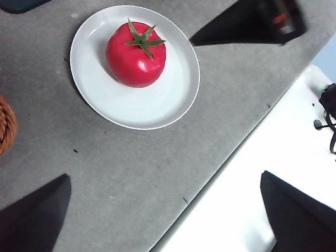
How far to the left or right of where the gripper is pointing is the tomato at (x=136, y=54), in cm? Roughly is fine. left by 4
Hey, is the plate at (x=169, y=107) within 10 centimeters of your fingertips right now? nope
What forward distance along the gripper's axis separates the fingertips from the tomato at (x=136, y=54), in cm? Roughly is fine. 26
